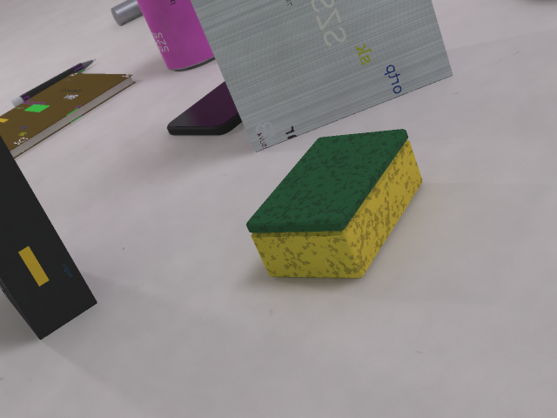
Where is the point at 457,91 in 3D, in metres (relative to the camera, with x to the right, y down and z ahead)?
(0.120, -0.078, 0.557)

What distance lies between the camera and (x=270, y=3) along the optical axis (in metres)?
0.548

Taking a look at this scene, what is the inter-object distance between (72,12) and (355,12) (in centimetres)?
93.8

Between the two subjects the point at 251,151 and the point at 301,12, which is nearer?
the point at 301,12

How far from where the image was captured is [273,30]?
0.556 meters

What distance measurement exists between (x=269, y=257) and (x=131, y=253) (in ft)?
0.431

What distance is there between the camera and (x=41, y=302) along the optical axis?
0.470 m

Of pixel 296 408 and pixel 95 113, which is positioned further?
pixel 95 113

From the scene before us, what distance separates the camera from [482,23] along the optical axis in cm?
64.8

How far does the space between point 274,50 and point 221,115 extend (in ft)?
0.374

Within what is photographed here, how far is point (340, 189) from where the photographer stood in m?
0.420

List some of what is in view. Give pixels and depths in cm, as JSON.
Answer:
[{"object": "pen", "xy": [50, 83], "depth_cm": 97.8}]

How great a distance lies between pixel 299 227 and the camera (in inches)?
16.06

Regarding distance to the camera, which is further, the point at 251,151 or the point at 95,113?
the point at 95,113

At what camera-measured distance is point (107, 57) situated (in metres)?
1.014

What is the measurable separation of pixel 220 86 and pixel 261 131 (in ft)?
0.505

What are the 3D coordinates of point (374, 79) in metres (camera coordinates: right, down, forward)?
(0.067, -0.090, 0.578)

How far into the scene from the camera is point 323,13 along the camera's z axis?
1.818 ft
